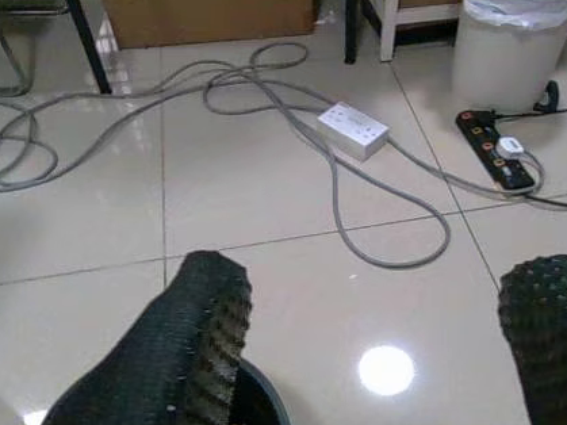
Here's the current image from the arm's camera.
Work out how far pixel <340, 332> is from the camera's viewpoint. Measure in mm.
865 mm
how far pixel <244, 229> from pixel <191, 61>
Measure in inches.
22 in
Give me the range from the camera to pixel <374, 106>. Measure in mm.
1224 mm
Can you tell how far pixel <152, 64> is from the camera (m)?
1.38 m
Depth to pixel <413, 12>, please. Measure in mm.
1259 mm
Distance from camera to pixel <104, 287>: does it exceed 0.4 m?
yes
